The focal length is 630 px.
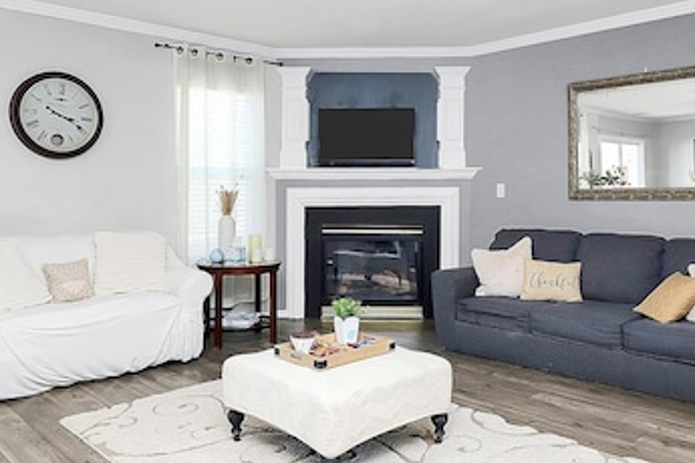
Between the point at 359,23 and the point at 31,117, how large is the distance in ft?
8.14

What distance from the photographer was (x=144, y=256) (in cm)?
453

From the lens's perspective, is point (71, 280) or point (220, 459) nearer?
point (220, 459)

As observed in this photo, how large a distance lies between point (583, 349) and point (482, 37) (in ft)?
9.00

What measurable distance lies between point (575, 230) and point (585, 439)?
2.36 meters

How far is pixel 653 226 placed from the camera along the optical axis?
180 inches

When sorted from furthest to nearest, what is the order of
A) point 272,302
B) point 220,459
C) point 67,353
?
point 272,302 → point 67,353 → point 220,459

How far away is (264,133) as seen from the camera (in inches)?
224

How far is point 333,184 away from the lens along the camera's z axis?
5.75 metres

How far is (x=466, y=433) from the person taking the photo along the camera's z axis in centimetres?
305

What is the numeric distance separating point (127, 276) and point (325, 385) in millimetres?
2288

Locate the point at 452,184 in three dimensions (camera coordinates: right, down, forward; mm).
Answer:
(965, -435, 5708)

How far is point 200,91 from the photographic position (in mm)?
5276

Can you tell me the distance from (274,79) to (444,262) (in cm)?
228

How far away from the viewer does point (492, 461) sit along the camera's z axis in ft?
8.96

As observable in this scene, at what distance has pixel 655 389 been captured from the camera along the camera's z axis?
3580 millimetres

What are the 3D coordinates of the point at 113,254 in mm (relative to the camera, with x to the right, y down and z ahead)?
(-1622, 159, 4435)

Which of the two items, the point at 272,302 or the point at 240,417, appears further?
the point at 272,302

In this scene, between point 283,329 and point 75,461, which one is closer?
point 75,461

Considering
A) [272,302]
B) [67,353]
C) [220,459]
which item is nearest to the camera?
[220,459]

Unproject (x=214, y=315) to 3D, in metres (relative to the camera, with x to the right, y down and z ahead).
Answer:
(-1.02, 0.64, 4.90)

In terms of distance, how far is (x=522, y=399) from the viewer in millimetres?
3569

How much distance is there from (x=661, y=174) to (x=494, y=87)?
1633 mm
